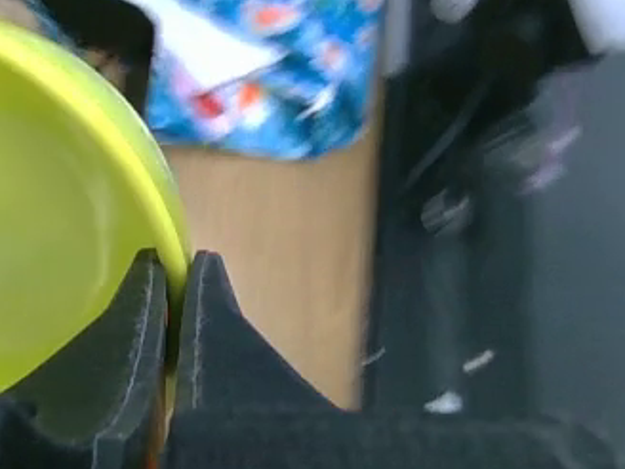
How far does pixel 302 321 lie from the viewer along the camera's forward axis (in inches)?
17.48

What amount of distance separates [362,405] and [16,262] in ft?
0.998

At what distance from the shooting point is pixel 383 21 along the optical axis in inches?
21.25

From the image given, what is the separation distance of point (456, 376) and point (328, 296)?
0.320 ft

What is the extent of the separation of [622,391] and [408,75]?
262 millimetres

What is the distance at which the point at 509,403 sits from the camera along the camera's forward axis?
499 millimetres

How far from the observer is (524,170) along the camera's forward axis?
0.571 meters

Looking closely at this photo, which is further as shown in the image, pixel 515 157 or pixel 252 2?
pixel 515 157

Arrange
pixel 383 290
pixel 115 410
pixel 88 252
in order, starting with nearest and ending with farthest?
pixel 115 410 < pixel 88 252 < pixel 383 290

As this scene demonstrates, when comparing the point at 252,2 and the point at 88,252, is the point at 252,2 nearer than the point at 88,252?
No

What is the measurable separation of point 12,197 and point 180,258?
62mm

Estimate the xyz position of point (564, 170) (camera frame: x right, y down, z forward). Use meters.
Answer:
(0.190, -0.050, 0.592)

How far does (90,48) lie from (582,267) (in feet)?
1.250

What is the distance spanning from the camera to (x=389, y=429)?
34mm

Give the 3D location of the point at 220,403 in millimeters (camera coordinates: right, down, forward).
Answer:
(-10, 17, 77)

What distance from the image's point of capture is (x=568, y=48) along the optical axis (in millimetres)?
436

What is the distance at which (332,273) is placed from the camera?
1.523ft

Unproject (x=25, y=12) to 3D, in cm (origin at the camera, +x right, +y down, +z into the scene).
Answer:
(-11.3, -8.7, 27.6)

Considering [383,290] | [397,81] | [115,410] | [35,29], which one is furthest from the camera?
[397,81]

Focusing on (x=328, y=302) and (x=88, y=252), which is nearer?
(x=88, y=252)

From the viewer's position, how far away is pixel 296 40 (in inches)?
18.21

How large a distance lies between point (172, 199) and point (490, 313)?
1.327 feet

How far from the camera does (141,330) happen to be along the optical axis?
10.0 centimetres
